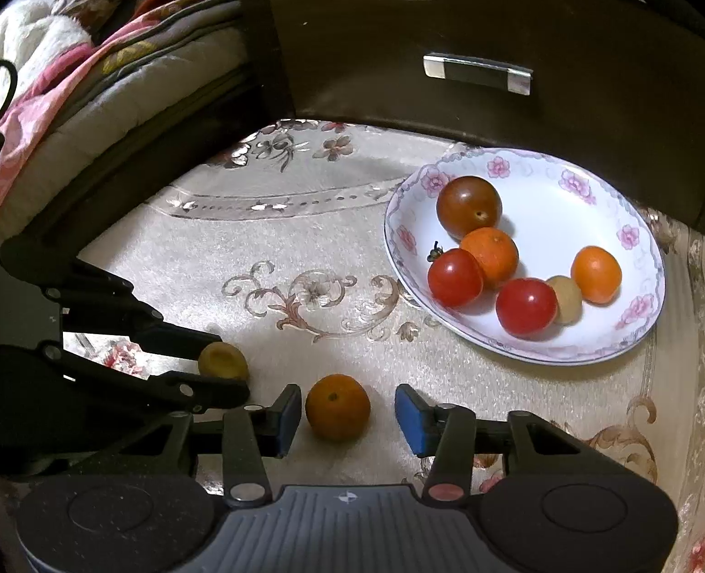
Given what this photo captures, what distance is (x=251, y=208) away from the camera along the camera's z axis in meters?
0.279

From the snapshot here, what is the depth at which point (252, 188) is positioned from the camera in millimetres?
298

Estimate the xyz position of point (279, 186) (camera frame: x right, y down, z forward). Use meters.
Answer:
(-0.066, -0.092, 0.294)

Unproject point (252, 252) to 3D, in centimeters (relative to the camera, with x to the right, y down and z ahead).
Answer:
(-7.4, -2.6, 24.5)

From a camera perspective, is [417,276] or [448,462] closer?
[448,462]

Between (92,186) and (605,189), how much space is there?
44.9cm

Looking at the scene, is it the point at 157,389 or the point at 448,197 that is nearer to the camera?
the point at 157,389

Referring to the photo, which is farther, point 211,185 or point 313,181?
point 211,185

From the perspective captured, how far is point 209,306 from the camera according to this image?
0.218m

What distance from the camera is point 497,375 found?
157 mm

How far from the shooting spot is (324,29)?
264mm

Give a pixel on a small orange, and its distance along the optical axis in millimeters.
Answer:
[338,412], 139 millimeters

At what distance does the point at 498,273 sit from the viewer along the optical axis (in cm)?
16.4

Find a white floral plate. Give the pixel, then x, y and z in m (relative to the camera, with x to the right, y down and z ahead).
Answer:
(640,327), at (0.142, 0.017, 0.121)

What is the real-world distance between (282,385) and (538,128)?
274 mm

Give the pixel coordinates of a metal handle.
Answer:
(478, 74)

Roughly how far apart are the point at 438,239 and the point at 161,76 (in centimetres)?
32.7

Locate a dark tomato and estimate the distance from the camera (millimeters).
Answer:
(469, 207), 185 millimeters

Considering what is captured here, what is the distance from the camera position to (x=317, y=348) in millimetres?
187

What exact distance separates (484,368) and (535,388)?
0.029 metres

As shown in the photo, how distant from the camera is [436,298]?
163mm
